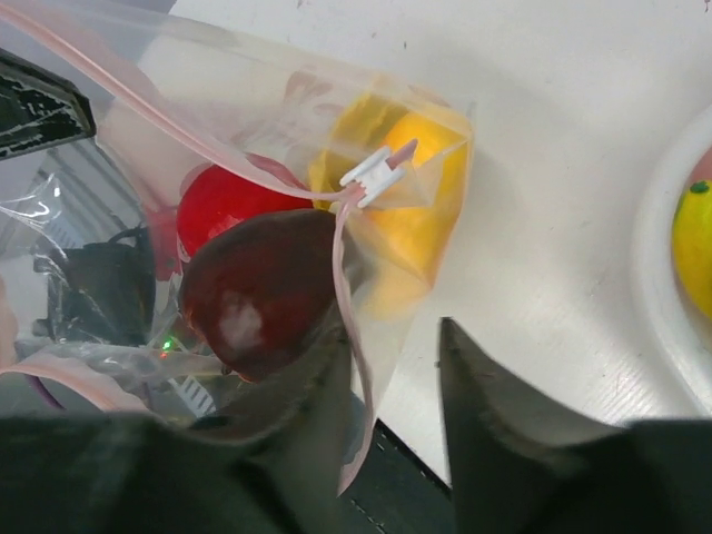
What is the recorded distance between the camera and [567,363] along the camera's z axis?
349mm

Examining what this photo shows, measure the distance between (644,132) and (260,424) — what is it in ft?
1.228

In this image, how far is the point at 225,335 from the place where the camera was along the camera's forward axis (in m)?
0.183

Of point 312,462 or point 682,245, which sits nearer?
point 312,462

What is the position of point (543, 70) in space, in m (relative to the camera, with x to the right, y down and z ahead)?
(0.152, -0.160, 0.379)

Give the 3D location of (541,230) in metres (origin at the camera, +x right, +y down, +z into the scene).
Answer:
(0.145, -0.029, 0.368)

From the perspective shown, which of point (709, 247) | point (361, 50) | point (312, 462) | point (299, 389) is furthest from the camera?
point (361, 50)

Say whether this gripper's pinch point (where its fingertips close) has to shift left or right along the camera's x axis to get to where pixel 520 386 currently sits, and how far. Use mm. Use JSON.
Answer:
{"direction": "right", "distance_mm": 22}

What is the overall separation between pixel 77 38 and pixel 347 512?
0.403 meters

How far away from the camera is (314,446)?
0.230 feet

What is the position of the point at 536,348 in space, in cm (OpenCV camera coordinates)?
(13.9, 6.3, 36.0)

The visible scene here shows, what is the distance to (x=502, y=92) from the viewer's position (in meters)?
0.393

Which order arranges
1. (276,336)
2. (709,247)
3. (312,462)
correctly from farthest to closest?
1. (709,247)
2. (276,336)
3. (312,462)

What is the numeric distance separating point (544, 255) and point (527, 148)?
88 millimetres

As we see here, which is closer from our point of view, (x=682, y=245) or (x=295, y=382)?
(x=295, y=382)

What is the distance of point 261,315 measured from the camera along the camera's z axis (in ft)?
0.595

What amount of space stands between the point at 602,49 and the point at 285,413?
399 mm

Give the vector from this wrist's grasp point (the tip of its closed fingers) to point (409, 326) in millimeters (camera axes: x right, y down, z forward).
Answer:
(35, 33, 261)

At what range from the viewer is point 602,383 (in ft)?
1.104

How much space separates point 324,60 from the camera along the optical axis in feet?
1.566

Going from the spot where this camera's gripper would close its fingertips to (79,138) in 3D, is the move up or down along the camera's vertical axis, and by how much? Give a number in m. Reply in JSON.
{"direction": "up", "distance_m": 0.055}

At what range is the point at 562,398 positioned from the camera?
1.141 feet

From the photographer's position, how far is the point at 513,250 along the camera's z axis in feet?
1.235

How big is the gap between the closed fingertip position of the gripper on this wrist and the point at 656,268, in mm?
131

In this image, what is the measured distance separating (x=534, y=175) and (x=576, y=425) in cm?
33.7

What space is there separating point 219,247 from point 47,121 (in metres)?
0.069

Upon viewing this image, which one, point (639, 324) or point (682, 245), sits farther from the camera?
point (639, 324)
